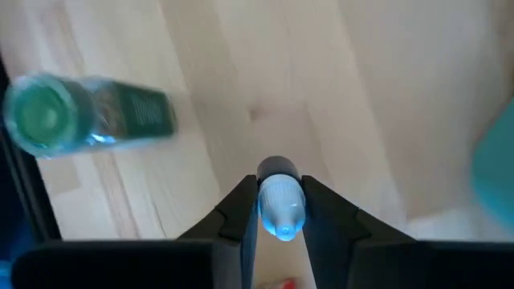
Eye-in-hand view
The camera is 21.9 cm above the tabletop.
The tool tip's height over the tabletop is 11.2 cm.
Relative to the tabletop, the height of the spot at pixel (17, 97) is 10.9 cm.
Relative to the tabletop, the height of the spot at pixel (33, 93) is 10.8 cm.
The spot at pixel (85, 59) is 0.0 cm above the tabletop.
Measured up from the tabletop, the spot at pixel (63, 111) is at 10.7 cm.
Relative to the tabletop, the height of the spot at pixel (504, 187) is 4.8 cm.
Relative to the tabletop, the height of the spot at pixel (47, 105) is 10.8 cm.
